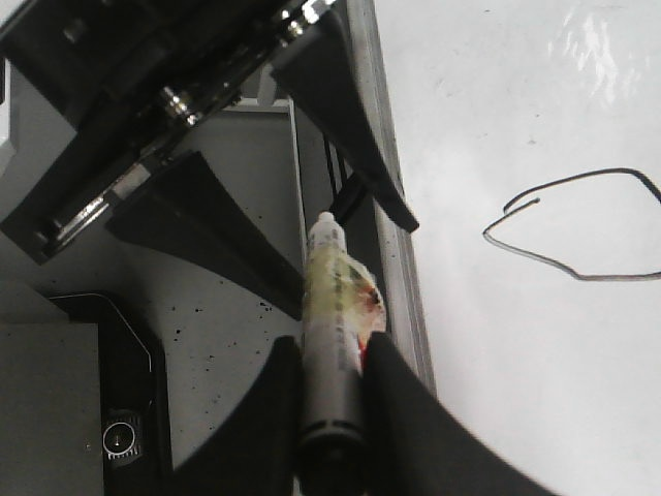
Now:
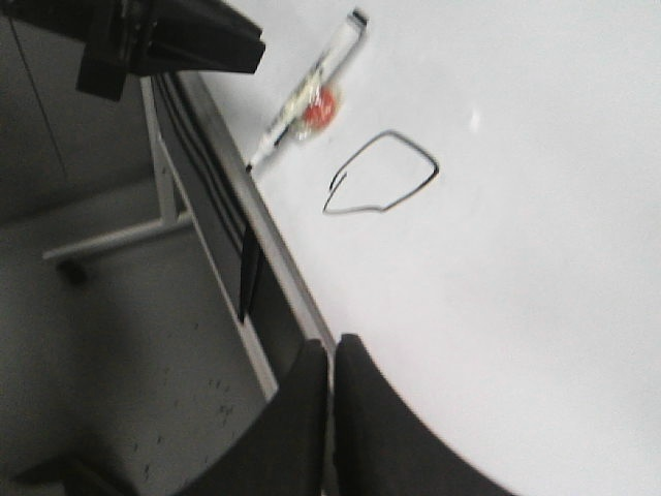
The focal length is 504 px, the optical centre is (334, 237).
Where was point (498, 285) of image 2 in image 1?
out of view
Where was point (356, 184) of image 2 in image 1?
[550, 222]
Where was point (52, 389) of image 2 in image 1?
[111, 226]
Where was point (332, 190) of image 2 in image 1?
[507, 212]
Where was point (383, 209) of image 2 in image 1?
[582, 275]
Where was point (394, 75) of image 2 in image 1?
out of view
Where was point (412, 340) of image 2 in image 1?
[549, 472]
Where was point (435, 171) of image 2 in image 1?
out of view
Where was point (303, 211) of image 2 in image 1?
[452, 219]
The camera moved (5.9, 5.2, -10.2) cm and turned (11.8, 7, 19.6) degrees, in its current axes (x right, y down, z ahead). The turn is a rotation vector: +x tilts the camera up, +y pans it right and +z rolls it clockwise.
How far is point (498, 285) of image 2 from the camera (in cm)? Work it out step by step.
Match in image 1: out of view, so can't triangulate
Depth ≈ 29.5 cm
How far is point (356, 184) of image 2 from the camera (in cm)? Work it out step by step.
Match in image 1: (550, 222)
Lens distortion: small
Corrected for the turn = (550, 222) rotated by (-11.8, -7, -19.6) degrees = (482, 264)
Parallax in x = 482 − 356 = 126 px
Pixels from centre = 482 − 334 = 148 px
Depth = (focal length × move right − pixels from centre × move ahead) / parallax = (504 × 5.9 − 148 × (-10.2)) / 126 = (2973.6 − (-1509.6)) / 126 = 4483.2 / 126 = 35.6 cm
